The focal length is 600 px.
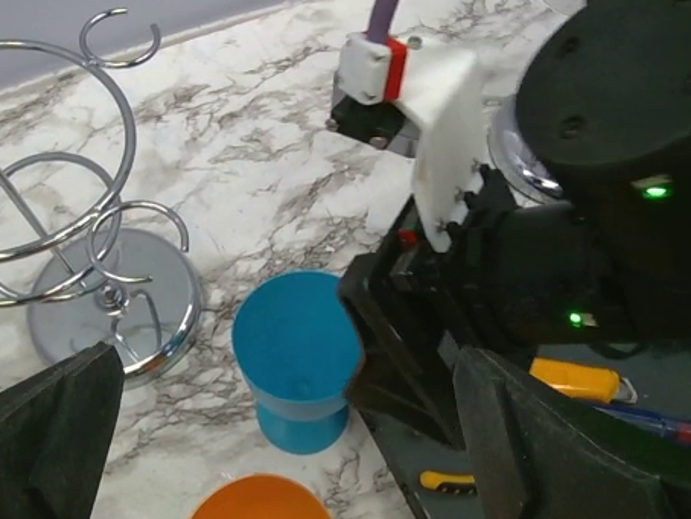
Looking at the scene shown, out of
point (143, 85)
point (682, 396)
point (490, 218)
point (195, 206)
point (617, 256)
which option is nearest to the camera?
point (617, 256)

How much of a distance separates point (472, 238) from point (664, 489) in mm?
179

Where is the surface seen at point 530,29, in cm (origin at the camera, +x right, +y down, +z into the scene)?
(21.6, -26.9, 71.9)

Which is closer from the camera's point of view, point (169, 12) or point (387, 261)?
point (387, 261)

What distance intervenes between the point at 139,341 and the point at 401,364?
1.014 ft

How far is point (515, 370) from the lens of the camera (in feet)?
0.402

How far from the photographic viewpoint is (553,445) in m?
0.094

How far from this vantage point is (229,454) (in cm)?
46.3

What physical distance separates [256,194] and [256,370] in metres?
0.264

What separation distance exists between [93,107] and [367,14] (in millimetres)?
329

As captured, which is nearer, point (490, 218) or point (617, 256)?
point (617, 256)

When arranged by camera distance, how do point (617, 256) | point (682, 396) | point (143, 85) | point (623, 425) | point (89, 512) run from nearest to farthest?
point (623, 425) < point (89, 512) < point (617, 256) < point (682, 396) < point (143, 85)

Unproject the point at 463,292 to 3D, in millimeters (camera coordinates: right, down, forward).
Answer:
(45, 13, 233)

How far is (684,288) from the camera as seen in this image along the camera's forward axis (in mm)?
188

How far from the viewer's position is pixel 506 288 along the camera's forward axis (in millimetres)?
230

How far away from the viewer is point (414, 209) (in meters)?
0.242

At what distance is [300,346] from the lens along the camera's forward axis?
1.246 feet

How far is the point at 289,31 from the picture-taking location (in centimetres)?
68.7

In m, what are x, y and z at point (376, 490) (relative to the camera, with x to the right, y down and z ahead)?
(0.024, 0.181, 0.460)

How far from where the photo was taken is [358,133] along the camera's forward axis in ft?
0.734

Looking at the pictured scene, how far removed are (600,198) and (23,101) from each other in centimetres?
62.5

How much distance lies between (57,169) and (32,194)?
0.111ft

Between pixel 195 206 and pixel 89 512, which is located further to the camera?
pixel 195 206
